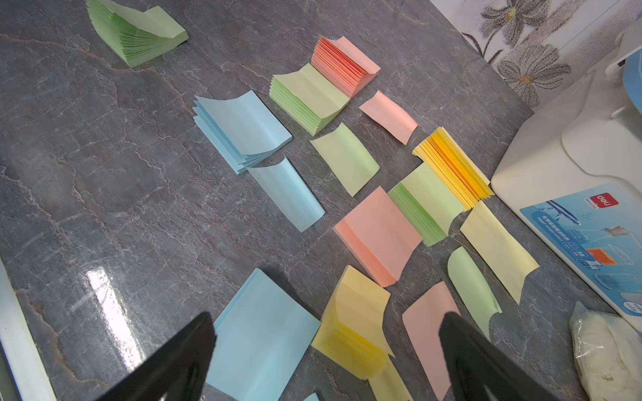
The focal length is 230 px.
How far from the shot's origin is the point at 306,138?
30.0 cm

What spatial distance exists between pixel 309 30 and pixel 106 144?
1.037 ft

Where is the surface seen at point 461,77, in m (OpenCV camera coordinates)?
(0.265, -0.216, 0.426)

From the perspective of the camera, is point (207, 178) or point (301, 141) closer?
point (207, 178)

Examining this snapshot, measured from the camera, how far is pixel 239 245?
0.775 ft

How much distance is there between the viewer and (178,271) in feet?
0.710

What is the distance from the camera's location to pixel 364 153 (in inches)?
12.08

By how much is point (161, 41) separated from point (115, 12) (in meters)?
0.049

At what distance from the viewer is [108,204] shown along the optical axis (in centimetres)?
22.2

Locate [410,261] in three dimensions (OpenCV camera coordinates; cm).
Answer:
(10.6, 6.7, 27.3)

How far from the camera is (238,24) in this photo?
1.116ft

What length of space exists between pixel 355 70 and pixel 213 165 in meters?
0.220

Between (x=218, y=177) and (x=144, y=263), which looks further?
(x=218, y=177)

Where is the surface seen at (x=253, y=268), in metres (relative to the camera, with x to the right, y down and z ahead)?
(-0.066, 0.062, 0.232)

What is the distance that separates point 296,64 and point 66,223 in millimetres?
309

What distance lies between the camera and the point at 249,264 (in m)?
0.233

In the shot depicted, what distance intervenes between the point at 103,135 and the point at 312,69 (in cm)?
25.5

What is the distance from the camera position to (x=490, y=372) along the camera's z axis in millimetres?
71

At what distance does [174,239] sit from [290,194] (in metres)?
0.121

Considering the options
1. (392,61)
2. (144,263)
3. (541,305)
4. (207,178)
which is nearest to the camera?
(144,263)

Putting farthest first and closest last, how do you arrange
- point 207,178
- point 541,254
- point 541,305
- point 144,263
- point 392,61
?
point 392,61 → point 541,254 → point 541,305 → point 207,178 → point 144,263

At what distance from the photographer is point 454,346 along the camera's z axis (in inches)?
3.54

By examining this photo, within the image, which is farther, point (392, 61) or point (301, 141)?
point (392, 61)
